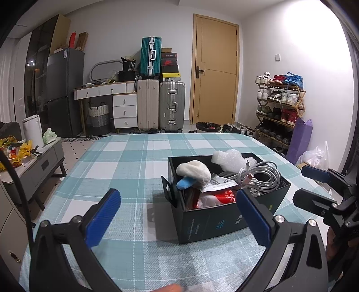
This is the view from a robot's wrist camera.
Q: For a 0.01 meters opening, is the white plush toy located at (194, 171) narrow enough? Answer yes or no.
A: no
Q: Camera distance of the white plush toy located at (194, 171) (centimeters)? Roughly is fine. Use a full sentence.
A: From where the picture was taken, the white plush toy located at (194, 171) is about 16 centimeters away.
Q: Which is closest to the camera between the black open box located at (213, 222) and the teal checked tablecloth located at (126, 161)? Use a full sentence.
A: For the black open box located at (213, 222) versus the teal checked tablecloth located at (126, 161), closer to the camera is the black open box.
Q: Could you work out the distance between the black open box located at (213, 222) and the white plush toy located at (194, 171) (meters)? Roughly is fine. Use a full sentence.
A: The real-world distance between the black open box located at (213, 222) and the white plush toy located at (194, 171) is approximately 0.07 meters.
